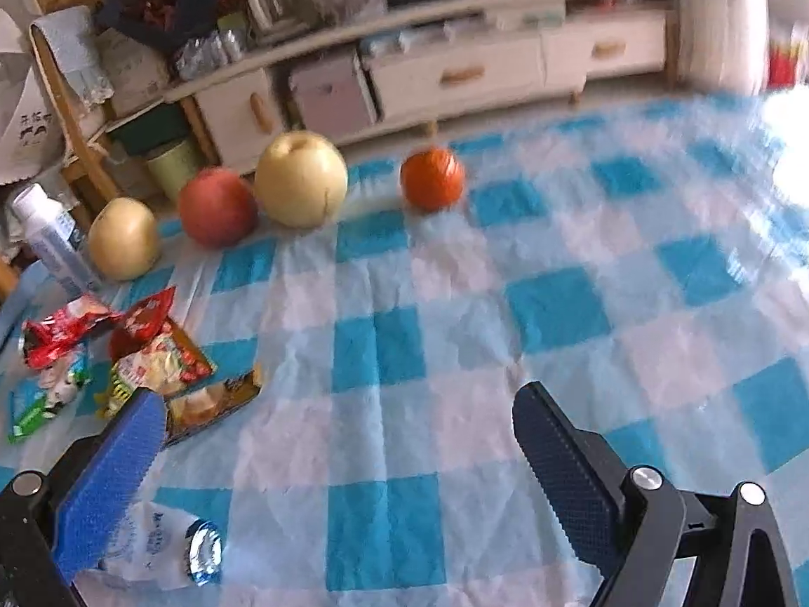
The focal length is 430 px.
width of the small orange - 52 millimeters
front-most of the white bottle at (52, 234), the small orange - the small orange
